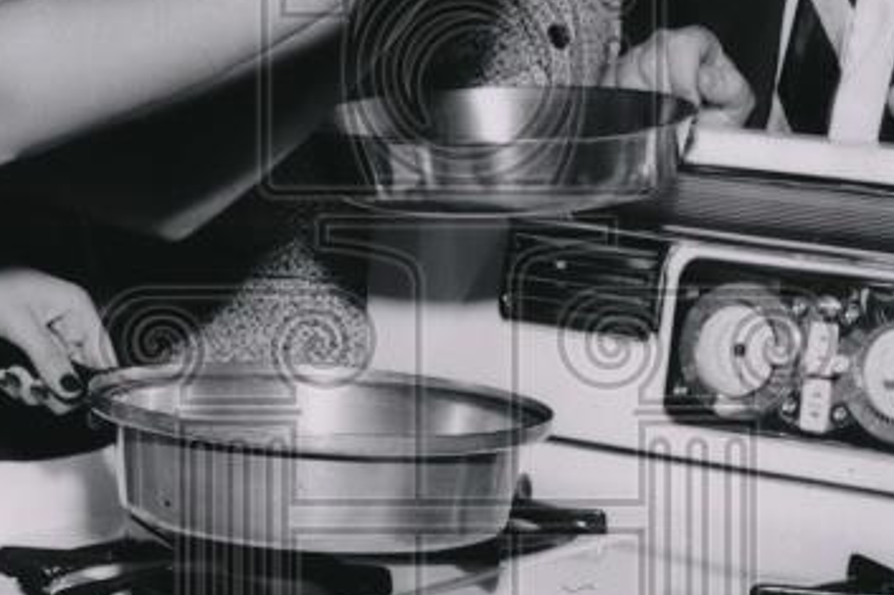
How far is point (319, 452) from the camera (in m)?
1.635
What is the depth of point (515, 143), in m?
1.870
